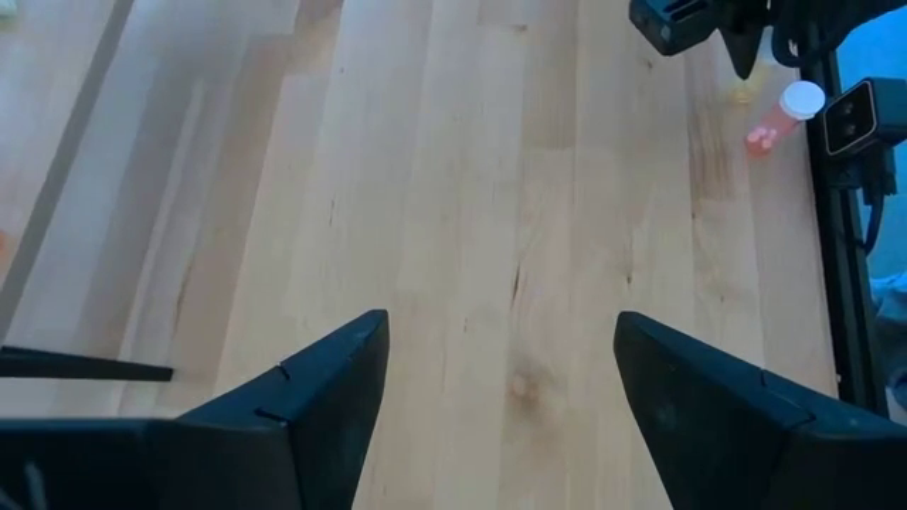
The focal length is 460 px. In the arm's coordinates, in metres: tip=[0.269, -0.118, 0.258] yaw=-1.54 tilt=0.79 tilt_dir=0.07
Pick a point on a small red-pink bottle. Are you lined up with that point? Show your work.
Small red-pink bottle: pixel (801, 101)
Where the gripper would land, going straight down: (484, 433)
Offset right in the image: about 0.230 m
Offset up in the image: about 0.214 m
Image right, in the arm's axes = (cos(yaw), sin(yaw)) = (cos(-1.54), sin(-1.54)) = (0.031, -1.000)
Image up, in the arm's axes = (-sin(yaw), cos(yaw)) = (1.000, 0.031)
Move = offset right * image right + offset up * image up = 0.230 * (0.031, -1.000) + 0.214 * (1.000, 0.031) = (0.221, -0.223) m
Target = tip + move = (0.269, -0.118) + (0.221, -0.223) = (0.490, -0.341) m
Distance to move = sqrt(0.221^2 + (-0.223)^2) = 0.314 m
Lined up (within 0.02 m)? 0.314 >= 0.02, so no
